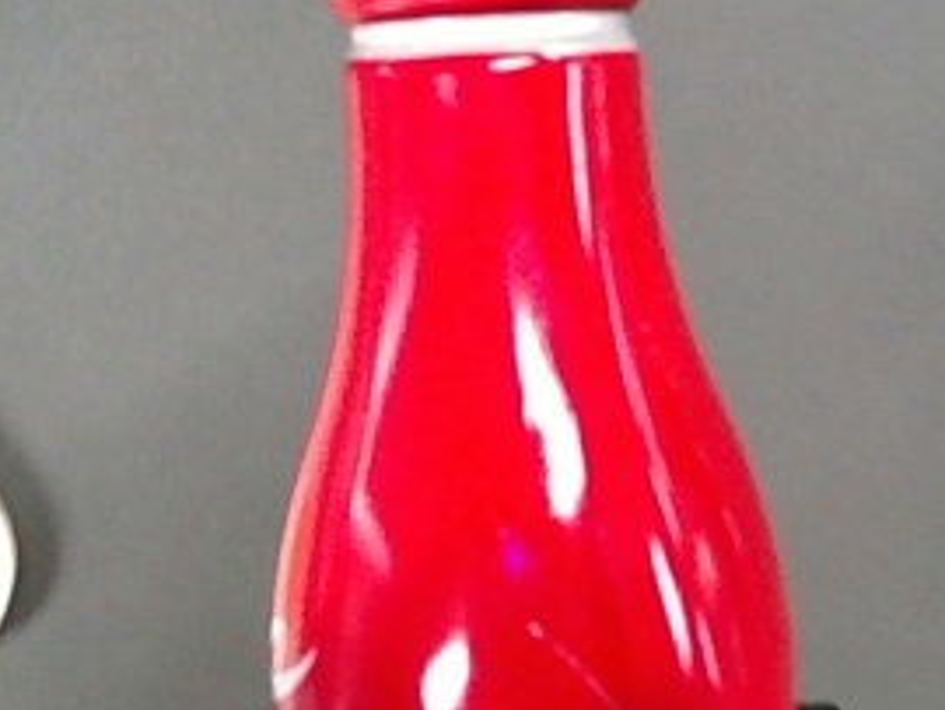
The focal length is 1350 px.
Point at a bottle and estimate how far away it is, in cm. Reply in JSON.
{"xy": [533, 652], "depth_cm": 11.2}
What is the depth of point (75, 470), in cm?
36.7
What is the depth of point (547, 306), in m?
0.11
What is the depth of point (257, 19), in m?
0.35
